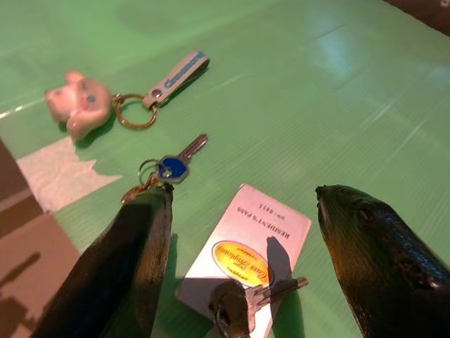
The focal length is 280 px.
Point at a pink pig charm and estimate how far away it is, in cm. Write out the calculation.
Location: (80, 105)
Edge pixels: (58, 121), (102, 84)
Span in the image = sqrt((102 - 58)^2 + (121 - 84)^2) = 57 px
Real span: about 3.8 cm
Depth = focal length * real span / span in the image = 280 * 3.8 / 57 = 18.7 cm
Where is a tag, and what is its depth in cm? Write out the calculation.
Location: (195, 61)
Edge pixels: (169, 73), (180, 86)
Span in the image = sqrt((180 - 169)^2 + (86 - 73)^2) = 17 px
Real span: about 1.5 cm
Depth = focal length * real span / span in the image = 280 * 1.5 / 17 = 24.7 cm
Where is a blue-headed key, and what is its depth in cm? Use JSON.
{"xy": [172, 167], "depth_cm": 18.9}
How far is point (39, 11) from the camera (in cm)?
26.4
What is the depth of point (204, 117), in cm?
22.2
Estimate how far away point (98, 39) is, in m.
0.26
